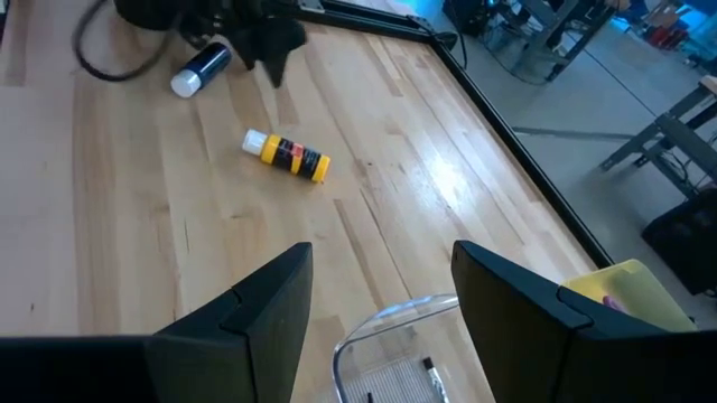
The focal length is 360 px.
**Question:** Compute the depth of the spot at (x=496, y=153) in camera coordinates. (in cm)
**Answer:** Measured from the camera, the spot at (x=496, y=153) is 66.3 centimeters away.

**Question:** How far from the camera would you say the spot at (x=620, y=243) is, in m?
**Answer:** Seen from the camera, the spot at (x=620, y=243) lies at a depth of 2.302 meters.

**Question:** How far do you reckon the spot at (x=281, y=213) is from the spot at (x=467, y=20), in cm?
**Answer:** Between the spot at (x=281, y=213) and the spot at (x=467, y=20), the distance is 362.3 centimeters.

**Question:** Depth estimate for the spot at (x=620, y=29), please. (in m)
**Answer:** Measured from the camera, the spot at (x=620, y=29) is 3.987 meters away.

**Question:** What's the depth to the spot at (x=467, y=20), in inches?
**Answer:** Measured from the camera, the spot at (x=467, y=20) is 134.4 inches away.

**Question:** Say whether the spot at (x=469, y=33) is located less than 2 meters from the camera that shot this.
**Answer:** Nope

